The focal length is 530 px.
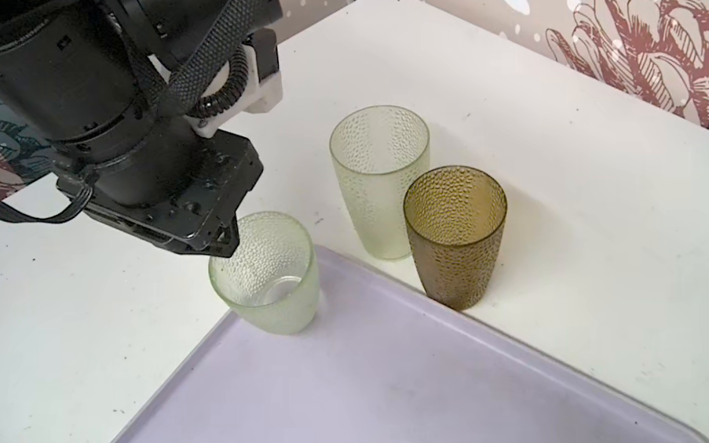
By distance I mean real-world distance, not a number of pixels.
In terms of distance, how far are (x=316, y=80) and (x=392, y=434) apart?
1.450 feet

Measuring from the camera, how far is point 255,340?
45.0 centimetres

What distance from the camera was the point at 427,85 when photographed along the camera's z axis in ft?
2.122

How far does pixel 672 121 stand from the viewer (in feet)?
1.779

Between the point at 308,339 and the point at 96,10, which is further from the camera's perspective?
the point at 308,339

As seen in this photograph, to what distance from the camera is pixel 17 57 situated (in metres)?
0.216

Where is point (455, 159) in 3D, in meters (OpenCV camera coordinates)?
(0.110, -0.061, 0.556)

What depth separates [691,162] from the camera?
1.653 ft

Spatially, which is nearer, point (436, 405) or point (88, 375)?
point (436, 405)

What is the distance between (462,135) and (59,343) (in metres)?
0.428

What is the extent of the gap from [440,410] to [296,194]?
0.263 m

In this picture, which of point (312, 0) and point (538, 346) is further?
point (312, 0)

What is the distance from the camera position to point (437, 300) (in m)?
0.434

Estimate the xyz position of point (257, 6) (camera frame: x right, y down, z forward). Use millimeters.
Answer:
(-39, -86, 236)

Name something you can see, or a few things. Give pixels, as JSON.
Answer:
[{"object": "pale green glass", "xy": [264, 284]}, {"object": "brown glass", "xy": [454, 237]}]

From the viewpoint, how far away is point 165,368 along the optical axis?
17.75 inches

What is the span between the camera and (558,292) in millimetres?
434

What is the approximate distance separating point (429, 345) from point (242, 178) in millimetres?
202
